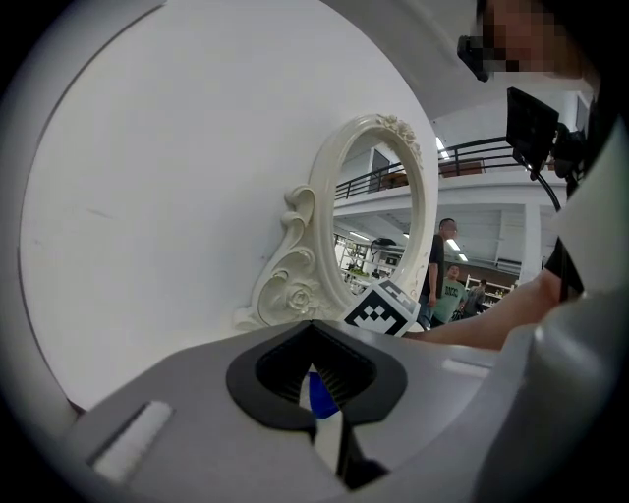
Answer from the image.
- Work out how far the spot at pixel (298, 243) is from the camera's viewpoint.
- 30.2cm
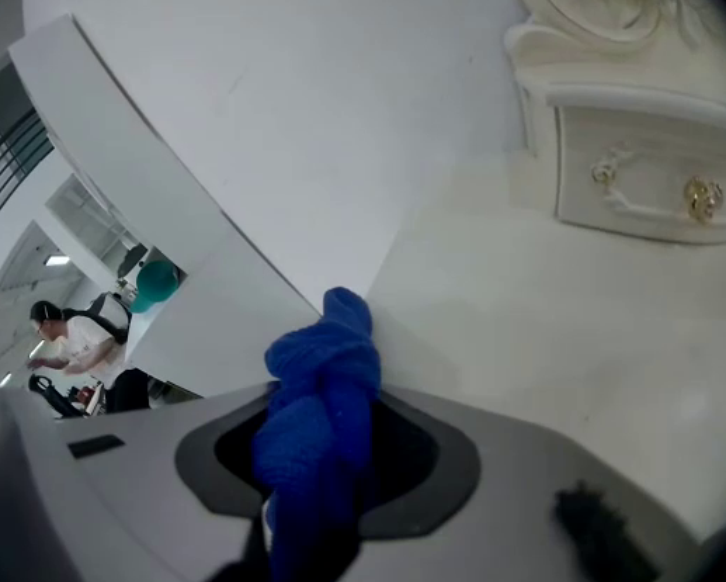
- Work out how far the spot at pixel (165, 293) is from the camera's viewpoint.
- 50.9cm
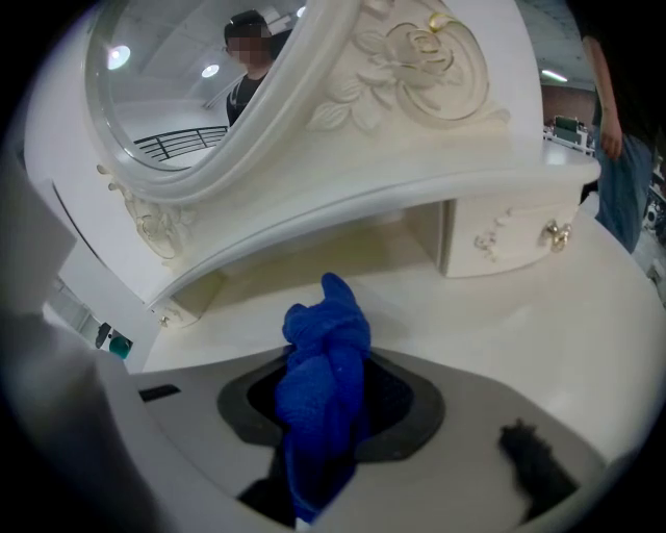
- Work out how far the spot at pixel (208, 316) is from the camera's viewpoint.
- 22.7cm
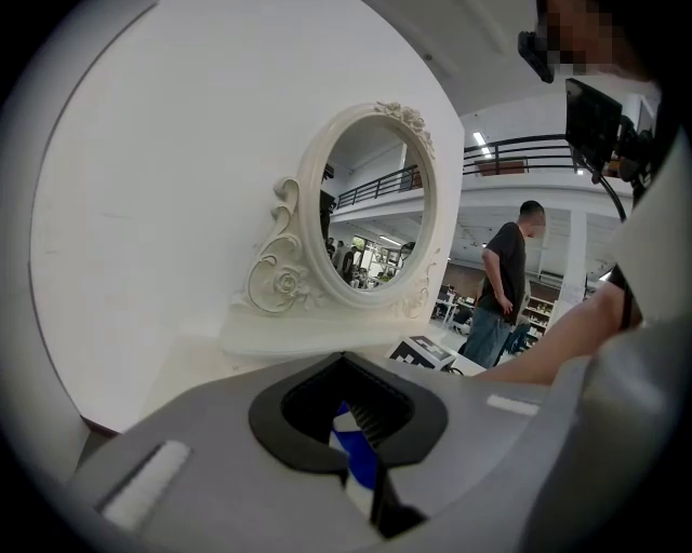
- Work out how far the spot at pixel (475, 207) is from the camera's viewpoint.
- 212.8cm
